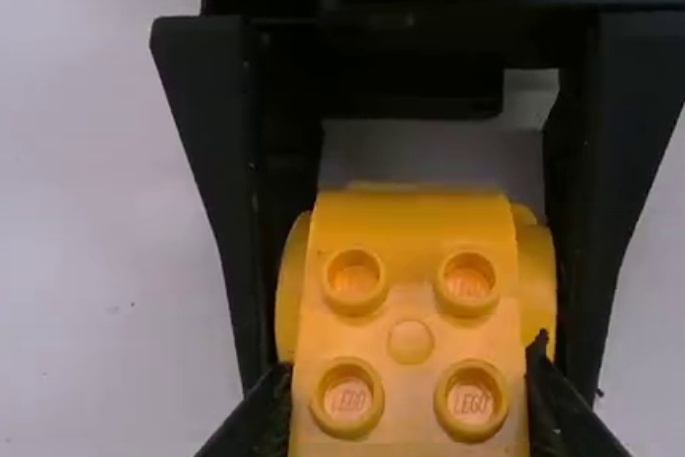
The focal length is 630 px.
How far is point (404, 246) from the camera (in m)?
0.094
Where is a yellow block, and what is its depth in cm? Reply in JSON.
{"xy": [415, 296], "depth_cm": 9.1}
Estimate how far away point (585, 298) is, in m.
0.118
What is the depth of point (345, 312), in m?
0.089
